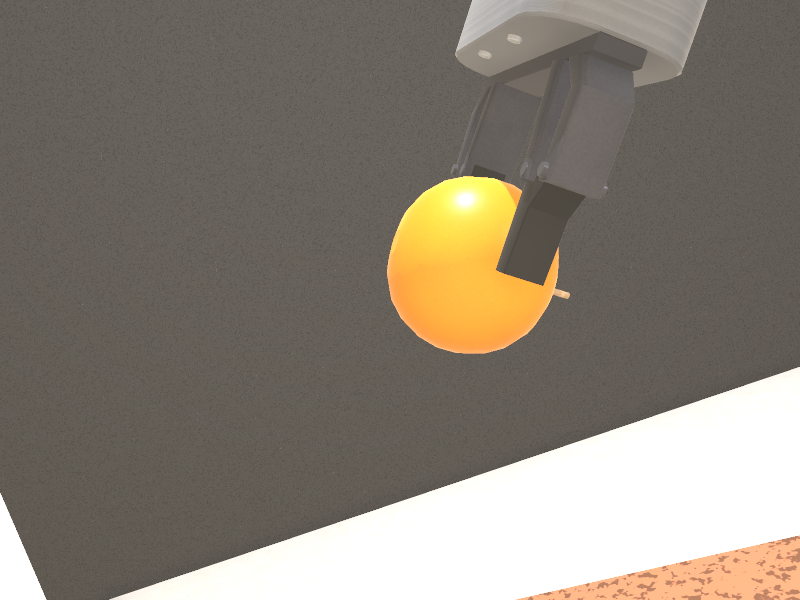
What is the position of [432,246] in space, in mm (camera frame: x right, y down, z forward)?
(11, -18, 248)

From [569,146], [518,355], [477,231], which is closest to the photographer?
[569,146]

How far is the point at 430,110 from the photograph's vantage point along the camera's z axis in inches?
94.90

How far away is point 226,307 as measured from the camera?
2440mm

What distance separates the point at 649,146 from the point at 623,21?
2.449 meters

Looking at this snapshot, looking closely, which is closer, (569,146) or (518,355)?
(569,146)

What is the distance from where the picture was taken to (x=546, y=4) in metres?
0.216

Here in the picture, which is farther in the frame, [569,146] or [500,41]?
[500,41]

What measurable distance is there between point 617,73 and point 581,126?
2.1 centimetres

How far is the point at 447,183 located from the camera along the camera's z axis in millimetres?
263

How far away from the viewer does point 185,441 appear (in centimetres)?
249.2

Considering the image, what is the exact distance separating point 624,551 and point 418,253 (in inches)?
74.02

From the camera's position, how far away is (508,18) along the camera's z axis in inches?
9.23

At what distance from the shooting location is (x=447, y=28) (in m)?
2.378

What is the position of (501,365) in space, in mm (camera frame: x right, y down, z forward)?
(346, 224, 2562)

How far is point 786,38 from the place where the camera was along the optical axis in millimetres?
2490

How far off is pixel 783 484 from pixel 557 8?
210.7 cm

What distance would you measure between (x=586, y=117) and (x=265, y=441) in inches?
95.20

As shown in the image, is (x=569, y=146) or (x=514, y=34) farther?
(x=514, y=34)

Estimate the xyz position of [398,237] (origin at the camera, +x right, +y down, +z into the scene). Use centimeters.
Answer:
(-0.1, -2.2, 26.5)

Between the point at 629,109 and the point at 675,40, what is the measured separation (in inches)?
1.01

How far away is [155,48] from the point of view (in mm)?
2301

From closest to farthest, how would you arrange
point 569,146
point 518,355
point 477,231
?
1. point 569,146
2. point 477,231
3. point 518,355
